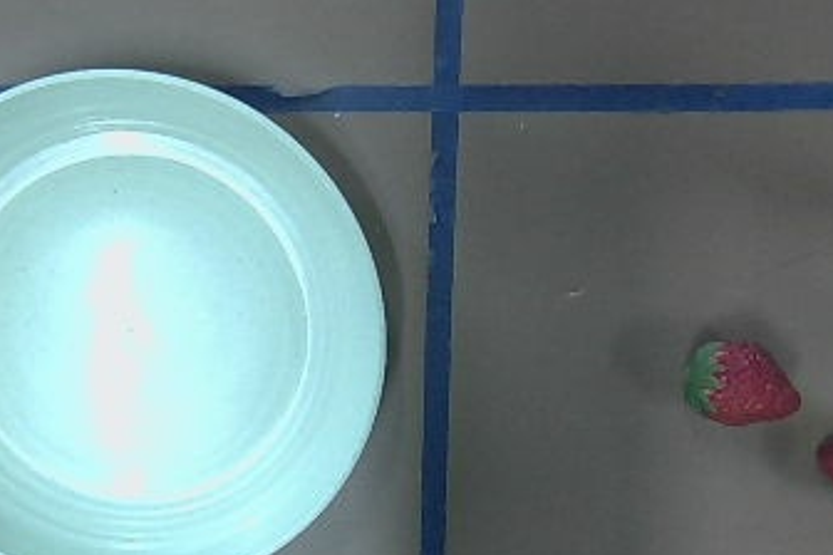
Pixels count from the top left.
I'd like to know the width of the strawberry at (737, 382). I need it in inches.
1.4
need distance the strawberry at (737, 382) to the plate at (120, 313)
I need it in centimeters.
22.8
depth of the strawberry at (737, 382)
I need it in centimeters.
41.4
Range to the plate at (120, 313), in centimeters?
44.2
